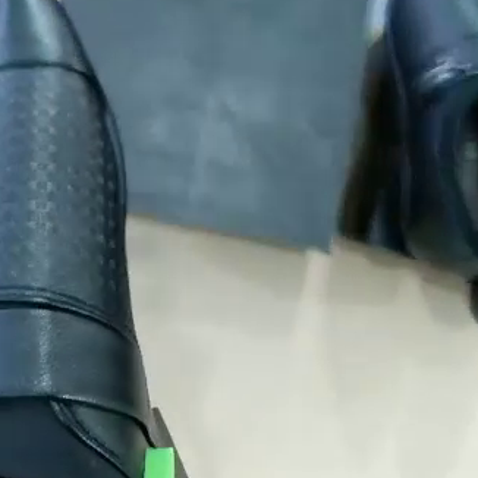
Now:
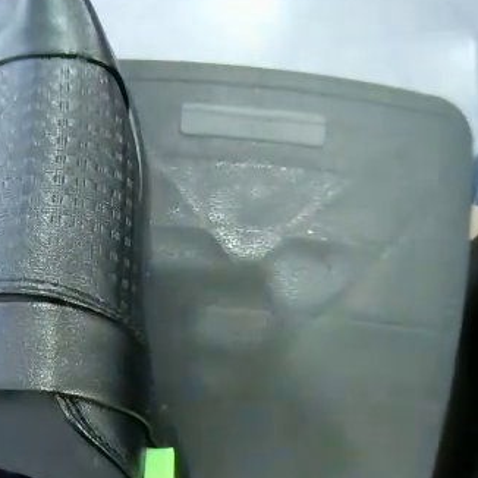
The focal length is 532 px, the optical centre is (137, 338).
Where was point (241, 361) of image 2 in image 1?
[215, 52]
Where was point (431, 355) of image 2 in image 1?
[347, 72]
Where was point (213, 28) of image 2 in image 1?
out of view
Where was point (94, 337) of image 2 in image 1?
moved
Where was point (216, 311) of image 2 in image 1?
[201, 19]
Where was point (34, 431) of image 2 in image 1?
moved
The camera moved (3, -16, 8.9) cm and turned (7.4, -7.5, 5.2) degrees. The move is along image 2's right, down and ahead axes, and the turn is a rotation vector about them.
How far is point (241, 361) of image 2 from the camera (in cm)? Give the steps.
Same point in image 1: (215, 52)
Lens distortion: too large to triangulate
Depth by eye: about 23.2 cm
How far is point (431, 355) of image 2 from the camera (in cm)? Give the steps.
Same point in image 1: (347, 72)
Lens distortion: too large to triangulate
Depth by eye: about 21.8 cm
